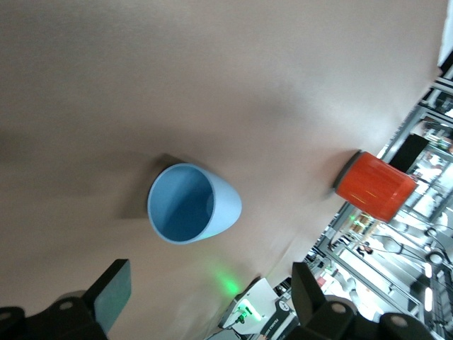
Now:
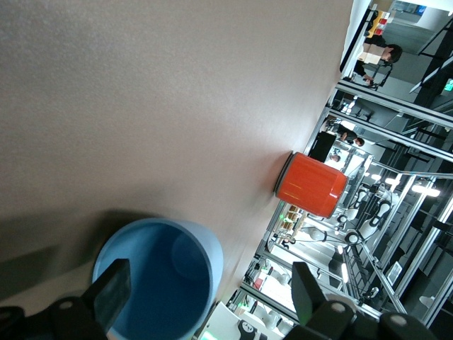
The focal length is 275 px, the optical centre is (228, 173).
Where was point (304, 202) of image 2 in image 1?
[363, 202]
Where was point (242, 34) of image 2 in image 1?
[270, 49]
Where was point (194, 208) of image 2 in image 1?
[229, 179]
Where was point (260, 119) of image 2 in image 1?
[302, 114]
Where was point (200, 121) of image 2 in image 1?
[231, 112]
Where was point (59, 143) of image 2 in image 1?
[131, 118]
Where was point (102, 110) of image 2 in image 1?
[156, 102]
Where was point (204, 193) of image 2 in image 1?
[240, 169]
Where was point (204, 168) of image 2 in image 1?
[238, 149]
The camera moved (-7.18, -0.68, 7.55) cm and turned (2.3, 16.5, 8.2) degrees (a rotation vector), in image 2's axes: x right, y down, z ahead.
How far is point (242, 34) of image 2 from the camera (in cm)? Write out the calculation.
Same point in image 1: (270, 49)
Lens distortion: small
Without the rotation = (270, 49) rotated by (-2.3, -16.5, -8.2) degrees = (173, 62)
Disparity in x = 173 - 242 = -69 px
Pixels from centre = 173 - 228 = -55 px
Depth = (focal length * move right - pixels from centre * move ahead) / disparity = (275 * (-7.18) - (-55) * 7.55) / (-69) = (-1974.5 - (-415.25)) / (-69) = -1559.25 / (-69) = 22.6 cm
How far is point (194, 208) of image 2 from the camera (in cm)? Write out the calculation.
Same point in image 1: (229, 179)
Lens distortion: small
Without the rotation = (229, 179) rotated by (-2.3, -16.5, -8.2) degrees = (150, 196)
Disparity in x = 150 - 194 = -44 px
Pixels from centre = 150 - 228 = -78 px
Depth = (focal length * move right - pixels from centre * move ahead) / disparity = (275 * (-7.18) - (-78) * 7.55) / (-44) = (-1974.5 - (-588.9)) / (-44) = -1385.6 / (-44) = 31.5 cm
